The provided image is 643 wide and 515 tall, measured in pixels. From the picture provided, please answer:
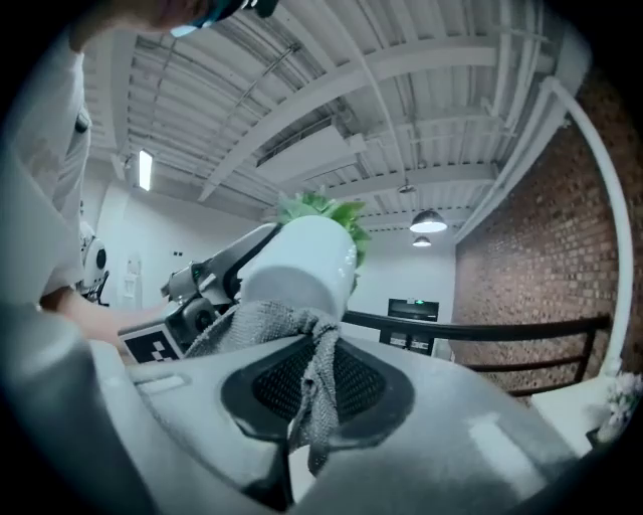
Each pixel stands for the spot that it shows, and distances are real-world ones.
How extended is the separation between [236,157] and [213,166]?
103.2cm

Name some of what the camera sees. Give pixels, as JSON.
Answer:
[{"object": "cloth", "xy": [268, 327]}]

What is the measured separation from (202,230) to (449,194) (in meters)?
6.051

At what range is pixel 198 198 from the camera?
298.2 cm

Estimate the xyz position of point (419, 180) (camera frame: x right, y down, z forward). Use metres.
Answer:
(1.635, -1.332, 2.132)

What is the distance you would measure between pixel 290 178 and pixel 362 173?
1.309 meters

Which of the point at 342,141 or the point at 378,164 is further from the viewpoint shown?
the point at 378,164

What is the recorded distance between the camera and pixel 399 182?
232.9 centimetres

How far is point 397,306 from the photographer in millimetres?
5706

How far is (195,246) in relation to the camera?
3189 mm

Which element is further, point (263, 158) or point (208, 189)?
point (208, 189)

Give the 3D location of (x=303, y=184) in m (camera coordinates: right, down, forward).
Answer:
(-0.394, -1.640, 3.105)

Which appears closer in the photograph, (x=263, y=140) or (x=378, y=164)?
(x=263, y=140)

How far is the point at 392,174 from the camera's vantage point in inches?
94.46

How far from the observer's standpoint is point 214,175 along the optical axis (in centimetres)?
236.8

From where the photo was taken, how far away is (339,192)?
3012 mm

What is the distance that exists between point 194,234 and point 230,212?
1.172m

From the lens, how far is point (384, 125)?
131.1 cm
